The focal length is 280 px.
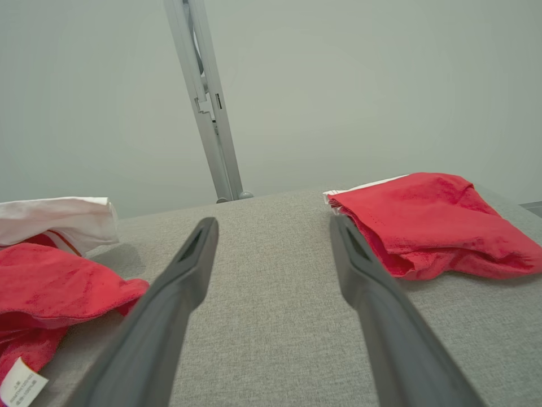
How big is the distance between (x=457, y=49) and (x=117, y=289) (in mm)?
806

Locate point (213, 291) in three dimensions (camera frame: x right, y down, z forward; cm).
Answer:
(-5.6, 8.7, 27.4)

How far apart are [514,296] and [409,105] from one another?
0.570m

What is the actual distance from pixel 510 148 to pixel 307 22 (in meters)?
0.631

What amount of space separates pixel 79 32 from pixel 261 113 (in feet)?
1.408

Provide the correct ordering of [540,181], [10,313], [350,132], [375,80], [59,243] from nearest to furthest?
[10,313] < [59,243] < [375,80] < [350,132] < [540,181]

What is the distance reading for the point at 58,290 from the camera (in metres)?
0.227

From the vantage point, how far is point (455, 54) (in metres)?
0.636

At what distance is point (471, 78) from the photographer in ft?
2.170

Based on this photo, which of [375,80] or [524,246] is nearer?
[524,246]

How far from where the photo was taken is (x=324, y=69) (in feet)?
2.104

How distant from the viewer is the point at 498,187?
80.0 centimetres

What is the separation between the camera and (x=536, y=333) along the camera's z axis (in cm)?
20.4

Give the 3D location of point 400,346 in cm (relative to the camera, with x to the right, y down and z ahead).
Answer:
(2.9, 3.2, 6.3)

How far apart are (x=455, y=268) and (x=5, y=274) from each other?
1.253 feet

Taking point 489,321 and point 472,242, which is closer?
point 489,321

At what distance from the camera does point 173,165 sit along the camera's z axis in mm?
722

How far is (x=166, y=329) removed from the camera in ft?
0.217

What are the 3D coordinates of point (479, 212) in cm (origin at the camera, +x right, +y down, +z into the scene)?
(21.9, 1.0, 29.5)

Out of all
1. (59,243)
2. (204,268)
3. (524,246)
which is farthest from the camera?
(59,243)

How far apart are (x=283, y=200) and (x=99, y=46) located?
1.771 feet

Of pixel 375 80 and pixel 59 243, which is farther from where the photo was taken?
pixel 375 80

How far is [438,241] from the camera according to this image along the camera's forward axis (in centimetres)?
24.0
